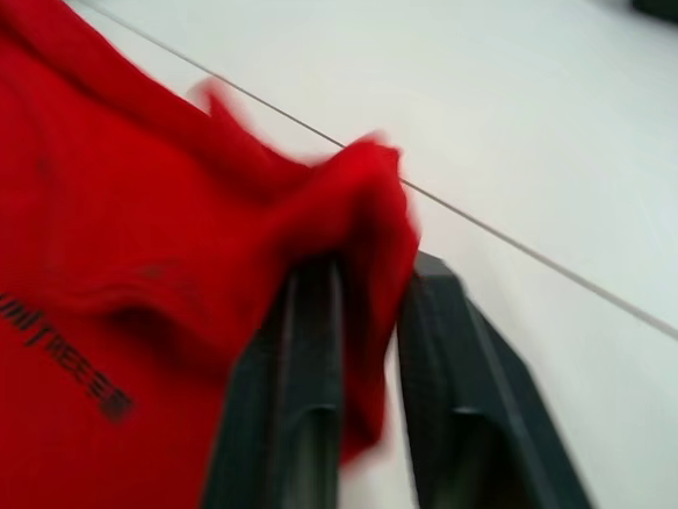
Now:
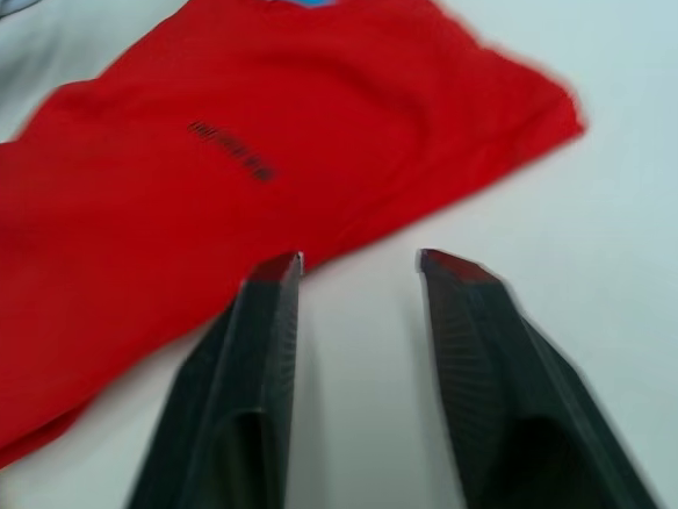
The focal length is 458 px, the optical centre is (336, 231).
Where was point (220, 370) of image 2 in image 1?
on the gripper
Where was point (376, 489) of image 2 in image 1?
out of view
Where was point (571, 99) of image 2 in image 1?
moved
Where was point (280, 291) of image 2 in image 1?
on the gripper
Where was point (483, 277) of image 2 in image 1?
on the gripper
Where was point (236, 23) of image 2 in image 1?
out of view
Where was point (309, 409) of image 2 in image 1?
out of view
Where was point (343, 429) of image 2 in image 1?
out of view
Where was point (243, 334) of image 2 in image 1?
on the gripper
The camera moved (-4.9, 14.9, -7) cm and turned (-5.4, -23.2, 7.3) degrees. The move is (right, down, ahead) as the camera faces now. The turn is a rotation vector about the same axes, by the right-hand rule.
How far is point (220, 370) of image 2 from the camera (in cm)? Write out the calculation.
Same point in image 1: it moves with the camera, so can't triangulate
Depth by eye: about 6.3 cm
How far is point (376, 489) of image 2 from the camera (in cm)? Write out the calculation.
Same point in image 1: out of view, so can't triangulate
Depth by eye: about 9.5 cm
